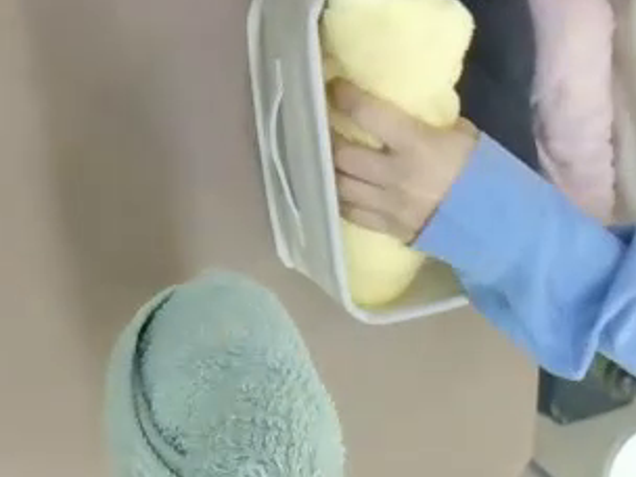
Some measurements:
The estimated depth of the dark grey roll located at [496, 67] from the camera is 543 mm.
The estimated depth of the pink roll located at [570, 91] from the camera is 565 mm.
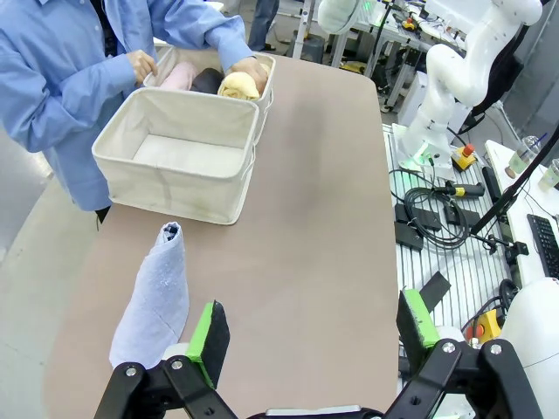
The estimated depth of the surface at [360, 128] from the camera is 856 mm.
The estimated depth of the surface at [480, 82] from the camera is 703 mm.
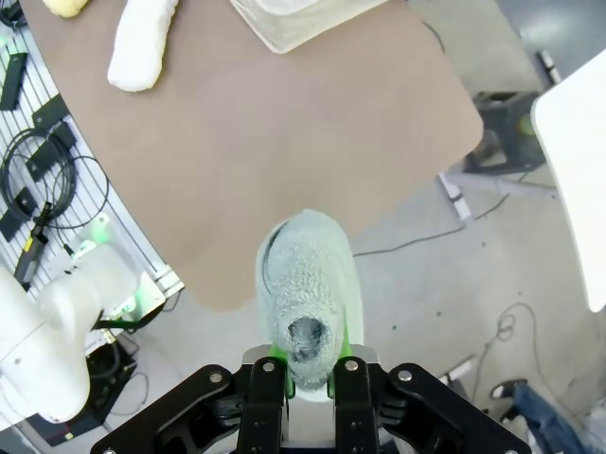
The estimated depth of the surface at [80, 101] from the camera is 478 mm.
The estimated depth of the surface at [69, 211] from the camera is 654 mm.
